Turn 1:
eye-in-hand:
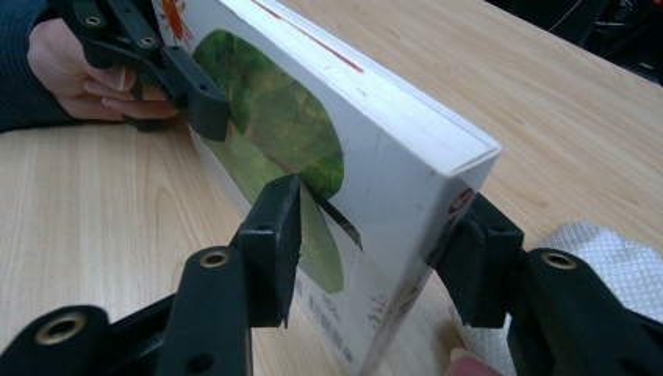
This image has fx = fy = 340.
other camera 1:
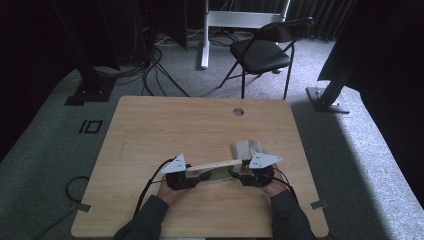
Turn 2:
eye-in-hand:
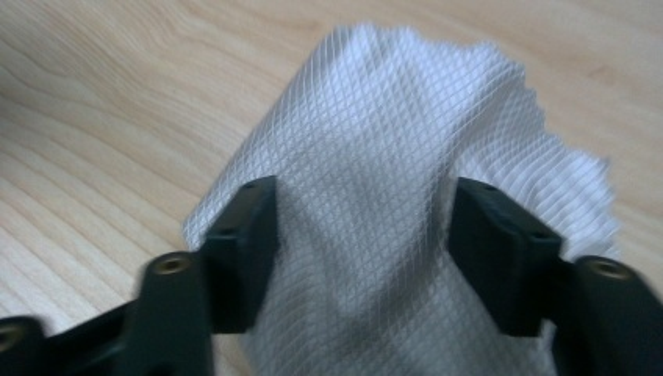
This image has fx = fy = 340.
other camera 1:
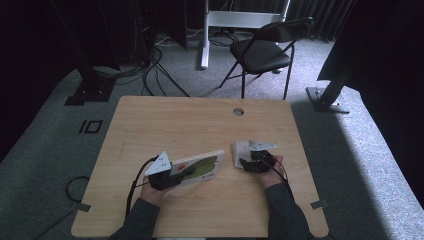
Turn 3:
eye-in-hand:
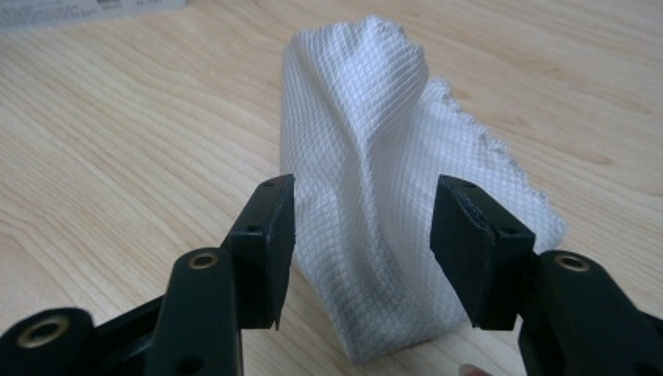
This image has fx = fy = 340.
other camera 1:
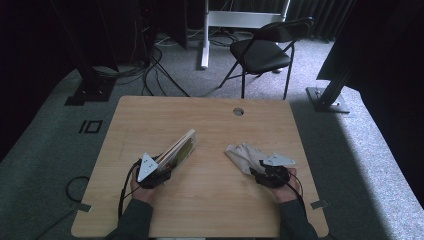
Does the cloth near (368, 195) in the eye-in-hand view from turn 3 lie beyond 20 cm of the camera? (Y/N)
N
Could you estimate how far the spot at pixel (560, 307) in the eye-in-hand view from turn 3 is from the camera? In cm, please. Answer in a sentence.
The distance between the camera and the spot at pixel (560, 307) in the eye-in-hand view from turn 3 comes out to 5.7 cm.
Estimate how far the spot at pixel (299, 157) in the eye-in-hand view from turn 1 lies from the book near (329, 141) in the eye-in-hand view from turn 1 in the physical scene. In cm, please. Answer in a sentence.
From the book near (329, 141) in the eye-in-hand view from turn 1 to the spot at pixel (299, 157) in the eye-in-hand view from turn 1 it is 1.7 cm.
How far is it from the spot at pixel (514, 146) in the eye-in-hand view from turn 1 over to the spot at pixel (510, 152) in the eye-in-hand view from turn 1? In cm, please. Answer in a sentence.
A straight line from the spot at pixel (514, 146) in the eye-in-hand view from turn 1 to the spot at pixel (510, 152) in the eye-in-hand view from turn 1 would be 1.0 cm long.
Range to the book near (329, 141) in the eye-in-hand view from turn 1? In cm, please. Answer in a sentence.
Along the camera's viewing axis, the book near (329, 141) in the eye-in-hand view from turn 1 is 8.3 cm out.
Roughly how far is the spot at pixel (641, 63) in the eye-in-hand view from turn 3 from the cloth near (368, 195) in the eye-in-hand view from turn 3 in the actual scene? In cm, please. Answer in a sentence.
distance from the spot at pixel (641, 63) in the eye-in-hand view from turn 3 to the cloth near (368, 195) in the eye-in-hand view from turn 3 is roughly 25.4 cm
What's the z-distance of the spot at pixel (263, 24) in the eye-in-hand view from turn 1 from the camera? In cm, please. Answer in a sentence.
By my estimate, the spot at pixel (263, 24) in the eye-in-hand view from turn 1 is 9.8 cm from the camera.
